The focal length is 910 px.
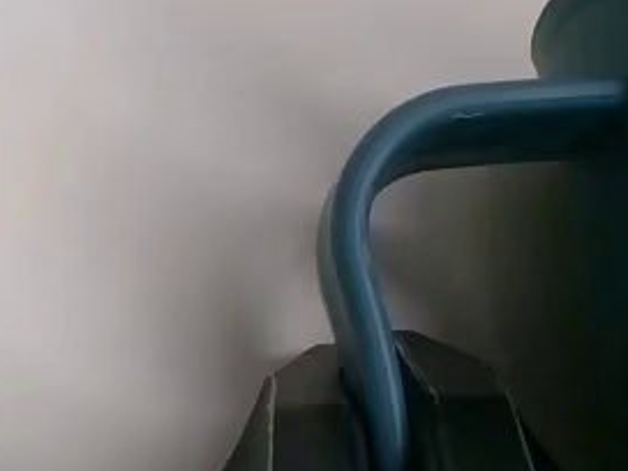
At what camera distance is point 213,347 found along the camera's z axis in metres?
0.11

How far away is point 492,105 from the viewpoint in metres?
0.08

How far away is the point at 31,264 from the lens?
10.9 centimetres

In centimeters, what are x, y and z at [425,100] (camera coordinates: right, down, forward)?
(1.0, -1.2, 8.1)

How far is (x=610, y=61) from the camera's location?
0.270 feet

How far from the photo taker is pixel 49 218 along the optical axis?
112 millimetres

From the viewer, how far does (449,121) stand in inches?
3.16

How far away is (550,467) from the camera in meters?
0.07

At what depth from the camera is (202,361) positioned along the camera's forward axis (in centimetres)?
11.0

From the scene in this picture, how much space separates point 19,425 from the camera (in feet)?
0.34
